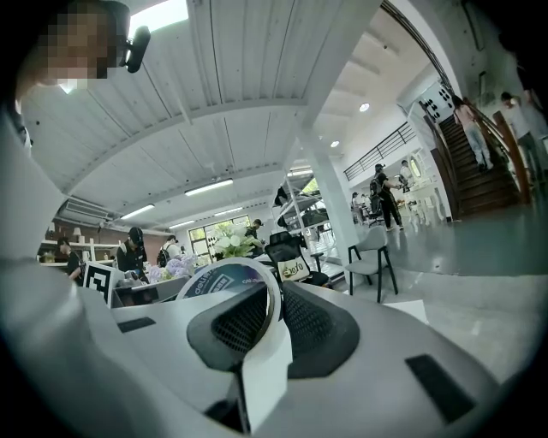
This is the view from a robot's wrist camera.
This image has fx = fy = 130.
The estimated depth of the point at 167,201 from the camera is 316 cm.
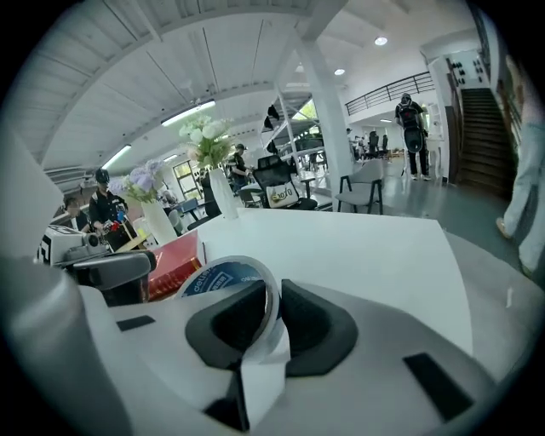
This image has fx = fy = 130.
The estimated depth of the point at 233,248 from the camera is 31 cm.
